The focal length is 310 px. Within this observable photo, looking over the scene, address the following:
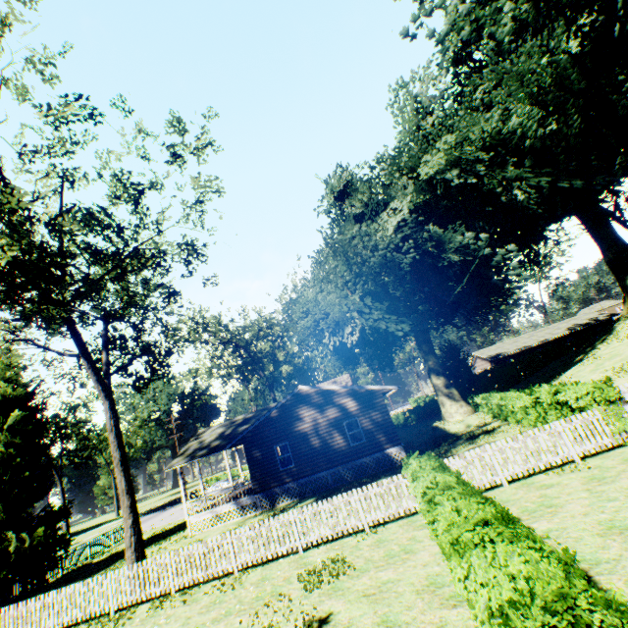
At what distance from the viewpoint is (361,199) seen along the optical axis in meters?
27.2

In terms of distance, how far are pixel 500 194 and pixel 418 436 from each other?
20963 millimetres

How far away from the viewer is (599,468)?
9641 mm

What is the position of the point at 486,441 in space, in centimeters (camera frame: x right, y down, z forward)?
(995, 734, 1814)

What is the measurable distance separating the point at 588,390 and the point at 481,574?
34.9ft

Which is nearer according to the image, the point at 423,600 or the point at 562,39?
the point at 423,600

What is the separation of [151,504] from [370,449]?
63.2 m

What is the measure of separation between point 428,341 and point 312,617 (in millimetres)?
25799

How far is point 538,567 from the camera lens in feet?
11.7

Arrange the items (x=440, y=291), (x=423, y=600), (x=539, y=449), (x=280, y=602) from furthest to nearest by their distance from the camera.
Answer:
(x=440, y=291) > (x=539, y=449) > (x=280, y=602) > (x=423, y=600)

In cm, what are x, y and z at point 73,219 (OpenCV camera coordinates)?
(-930, -365, 1212)

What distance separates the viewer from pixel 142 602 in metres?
11.8

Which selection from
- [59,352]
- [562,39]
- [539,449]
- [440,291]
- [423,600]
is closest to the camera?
[423,600]

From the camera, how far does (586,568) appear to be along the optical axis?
5.79 m

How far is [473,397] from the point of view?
90.4 ft

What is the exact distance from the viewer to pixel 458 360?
142 feet

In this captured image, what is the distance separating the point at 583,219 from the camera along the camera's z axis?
26.9 meters

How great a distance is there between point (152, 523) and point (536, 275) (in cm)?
7853

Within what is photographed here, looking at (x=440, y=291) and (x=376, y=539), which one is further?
(x=440, y=291)

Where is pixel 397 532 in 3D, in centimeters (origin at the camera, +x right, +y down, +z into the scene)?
(271, 706, 1015)

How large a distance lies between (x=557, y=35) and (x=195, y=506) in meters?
34.1

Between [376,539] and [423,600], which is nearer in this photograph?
[423,600]

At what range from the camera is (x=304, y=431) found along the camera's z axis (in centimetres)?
2133
